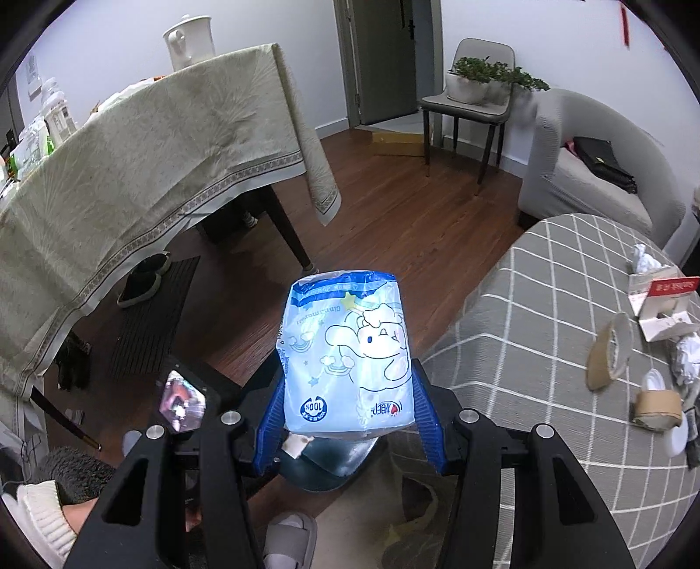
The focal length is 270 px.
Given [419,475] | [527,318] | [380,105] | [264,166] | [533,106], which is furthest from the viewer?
[380,105]

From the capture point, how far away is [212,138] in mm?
362

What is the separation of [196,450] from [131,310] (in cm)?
126.4

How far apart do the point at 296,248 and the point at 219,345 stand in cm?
39.3

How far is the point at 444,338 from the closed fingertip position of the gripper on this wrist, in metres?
0.099

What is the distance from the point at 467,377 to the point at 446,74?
1.426 metres

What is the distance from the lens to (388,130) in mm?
1880

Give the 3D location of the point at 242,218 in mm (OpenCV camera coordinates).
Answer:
(-489, -348, 1125)

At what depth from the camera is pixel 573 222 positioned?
0.699 ft

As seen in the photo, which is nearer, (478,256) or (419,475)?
(419,475)

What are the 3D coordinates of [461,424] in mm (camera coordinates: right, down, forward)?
(35, 40, 71)

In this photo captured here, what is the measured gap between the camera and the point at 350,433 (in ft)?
0.332

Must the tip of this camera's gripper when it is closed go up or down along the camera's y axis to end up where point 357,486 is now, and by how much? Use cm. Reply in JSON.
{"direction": "down", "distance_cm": 40.2}

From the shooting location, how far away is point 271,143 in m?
0.426

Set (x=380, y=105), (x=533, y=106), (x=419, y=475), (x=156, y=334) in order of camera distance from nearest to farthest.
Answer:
(x=419, y=475)
(x=156, y=334)
(x=533, y=106)
(x=380, y=105)

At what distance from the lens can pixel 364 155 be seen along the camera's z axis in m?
1.550

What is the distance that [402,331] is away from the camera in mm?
118

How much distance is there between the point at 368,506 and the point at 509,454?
1.936 ft

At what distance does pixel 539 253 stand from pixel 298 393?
221 millimetres

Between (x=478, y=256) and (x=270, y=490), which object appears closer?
(x=270, y=490)

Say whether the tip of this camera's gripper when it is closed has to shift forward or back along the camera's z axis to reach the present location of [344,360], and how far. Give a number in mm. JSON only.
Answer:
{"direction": "back", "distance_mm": 18}

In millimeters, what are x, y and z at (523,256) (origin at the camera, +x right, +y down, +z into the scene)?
(146, -33, 191)

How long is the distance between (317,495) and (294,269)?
28.75 inches

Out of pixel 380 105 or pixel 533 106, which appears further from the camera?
pixel 380 105

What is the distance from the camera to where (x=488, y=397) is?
12.8cm

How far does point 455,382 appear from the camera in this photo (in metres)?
0.157

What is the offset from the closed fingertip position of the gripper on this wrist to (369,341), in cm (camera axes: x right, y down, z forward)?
(0.8, -1.6, -1.4)
